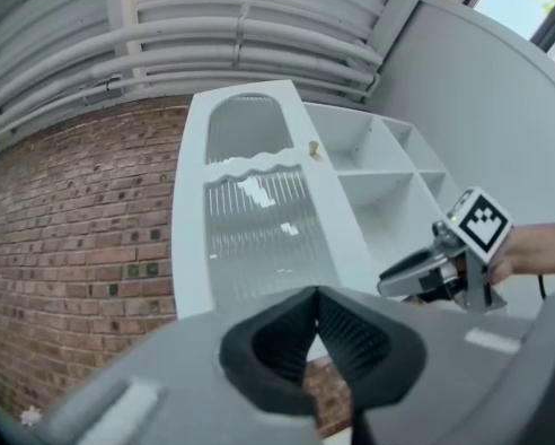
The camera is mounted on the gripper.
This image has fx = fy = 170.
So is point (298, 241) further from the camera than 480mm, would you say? no
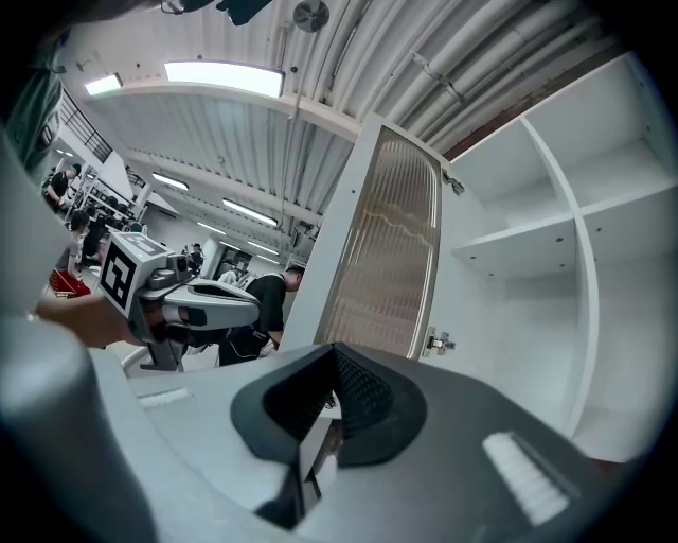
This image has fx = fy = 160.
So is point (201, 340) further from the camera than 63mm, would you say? yes
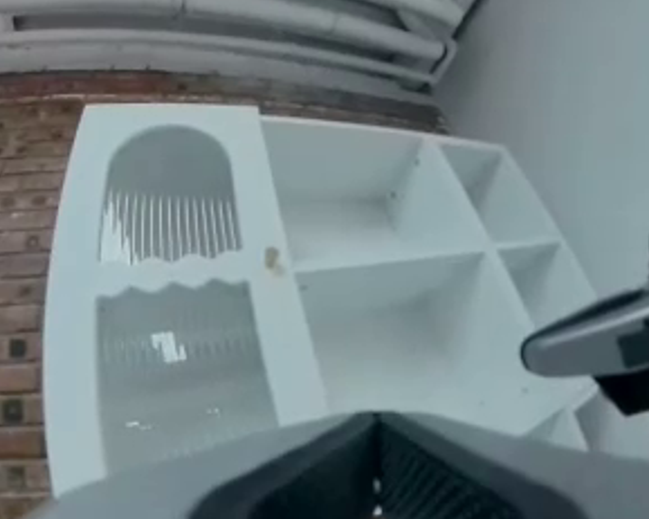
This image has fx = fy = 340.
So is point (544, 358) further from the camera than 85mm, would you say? yes
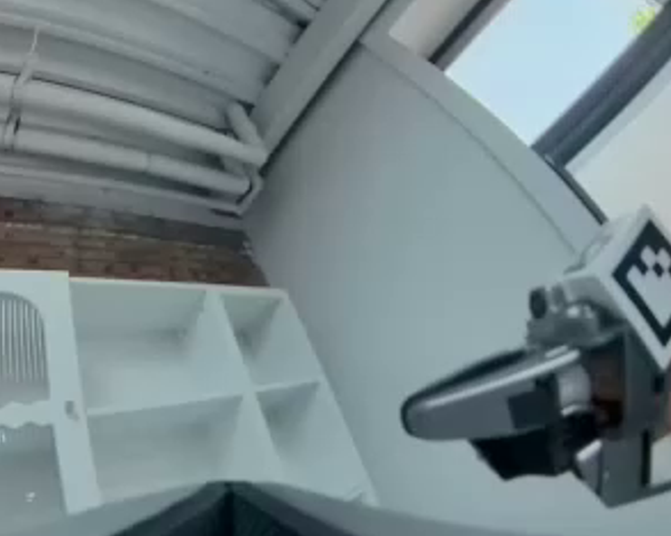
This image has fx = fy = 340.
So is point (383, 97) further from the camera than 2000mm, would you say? no
